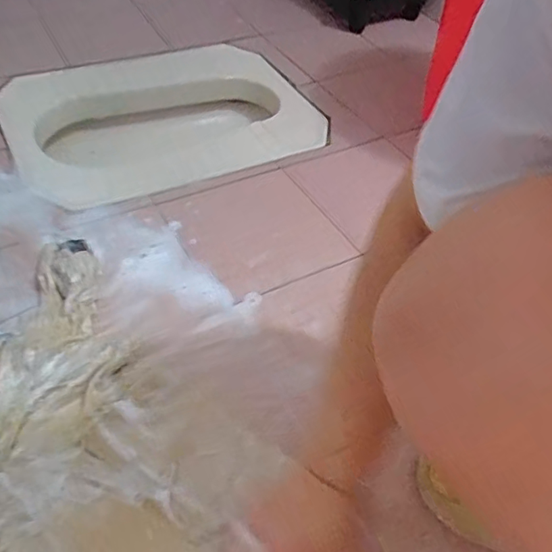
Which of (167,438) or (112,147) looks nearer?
(167,438)

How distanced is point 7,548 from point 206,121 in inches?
28.70

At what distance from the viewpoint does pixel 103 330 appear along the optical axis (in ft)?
1.768

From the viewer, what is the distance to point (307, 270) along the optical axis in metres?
0.639

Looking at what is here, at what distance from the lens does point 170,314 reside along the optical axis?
57.3 cm

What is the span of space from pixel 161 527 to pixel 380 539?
0.178m

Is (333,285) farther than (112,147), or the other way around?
(112,147)

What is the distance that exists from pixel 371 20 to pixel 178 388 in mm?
919

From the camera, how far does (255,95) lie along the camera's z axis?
3.258ft

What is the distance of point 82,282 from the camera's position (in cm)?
54.9

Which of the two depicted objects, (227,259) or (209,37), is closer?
(227,259)

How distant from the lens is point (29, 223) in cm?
62.9

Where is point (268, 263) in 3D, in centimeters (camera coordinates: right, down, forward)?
(-0.9, -1.6, 64.7)

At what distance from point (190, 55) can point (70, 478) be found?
0.743 m

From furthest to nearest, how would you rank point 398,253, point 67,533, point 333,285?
point 333,285, point 67,533, point 398,253

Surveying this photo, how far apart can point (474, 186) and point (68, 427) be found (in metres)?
0.395

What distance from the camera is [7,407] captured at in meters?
0.478

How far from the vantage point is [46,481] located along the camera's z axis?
16.98 inches

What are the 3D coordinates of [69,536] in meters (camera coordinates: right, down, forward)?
(-0.164, 0.207, 0.410)

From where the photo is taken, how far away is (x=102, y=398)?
1.585 ft

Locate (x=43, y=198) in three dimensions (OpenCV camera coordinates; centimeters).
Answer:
(-29.9, -9.9, 65.9)

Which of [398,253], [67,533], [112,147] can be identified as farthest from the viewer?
[112,147]

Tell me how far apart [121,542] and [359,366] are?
0.237 metres
